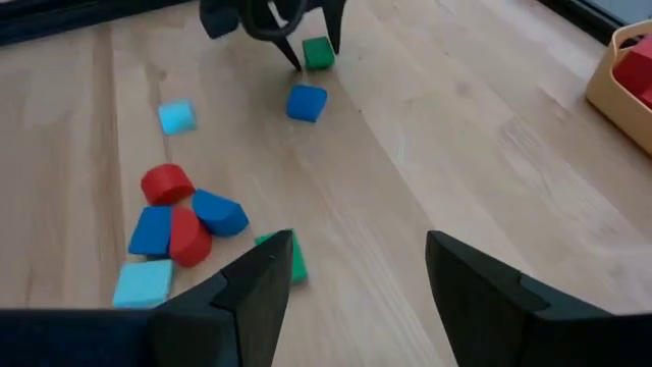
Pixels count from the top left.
The red cylinder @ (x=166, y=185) stays where it is. Does the green block @ (x=318, y=50) need to move up or down in the image to get there?
a) down
b) up
a
Hey, can you tell me if the green block @ (x=318, y=50) is narrower than 5.9 cm?
a) No
b) Yes
b
Going by the photo, to move the green block @ (x=318, y=50) to where the red cylinder is, would you go right or left?
a) left
b) right
a
